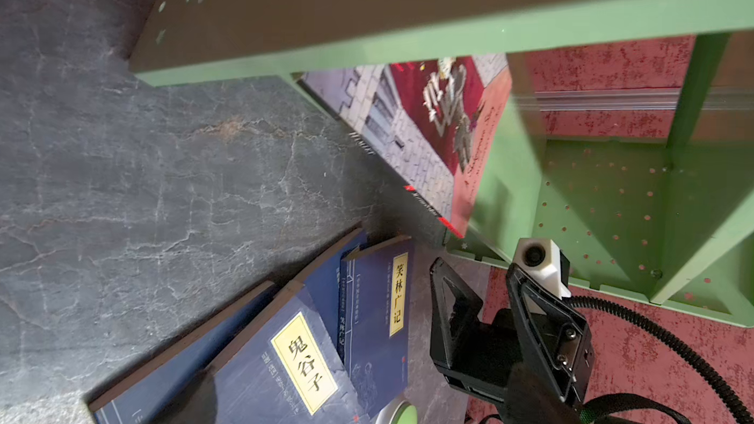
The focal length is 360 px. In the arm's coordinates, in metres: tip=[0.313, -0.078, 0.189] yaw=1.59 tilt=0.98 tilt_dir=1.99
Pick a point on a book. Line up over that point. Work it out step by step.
Book: pixel (421, 112)
Going straight down, the gripper lands at: (100, 248)
Error right in the picture ≈ 0.119 m
Error up in the picture ≈ 0.070 m
Picture right, in the arm's axes = (cos(yaw), sin(yaw)) = (cos(1.59), sin(1.59)) = (-0.019, 1.000)
Picture up, in the arm's axes = (-sin(yaw), cos(yaw)) = (-1.000, -0.019)
Move = error right × picture right + error up × picture up = 0.119 × (-0.019, 1.000) + 0.070 × (-1.000, -0.019) = (-0.072, 0.118) m
Goal = tip + move = (0.313, -0.078) + (-0.072, 0.118) = (0.241, 0.040) m
Distance to move = √((-0.072)² + 0.118²) = 0.138 m
Lined up before moving (within 0.02 m)? 0.138 ≥ 0.02, so no
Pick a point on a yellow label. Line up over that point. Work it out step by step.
Yellow label: pixel (296, 347)
Going straight down, the gripper lands at: (100, 248)
Error right in the picture ≈ 0.117 m
Error up in the picture ≈ -0.103 m
Picture right, in the arm's axes = (cos(yaw), sin(yaw)) = (cos(1.59), sin(1.59)) = (-0.019, 1.000)
Picture up, in the arm's axes = (-sin(yaw), cos(yaw)) = (-1.000, -0.019)
Move = error right × picture right + error up × picture up = 0.117 × (-0.019, 1.000) + (-0.103) × (-1.000, -0.019) = (0.101, 0.119) m
Goal = tip + move = (0.313, -0.078) + (0.101, 0.119) = (0.414, 0.041) m
Distance to move = √(0.101² + 0.119²) = 0.156 m
Lined up before moving (within 0.02 m)? 0.156 ≥ 0.02, so no
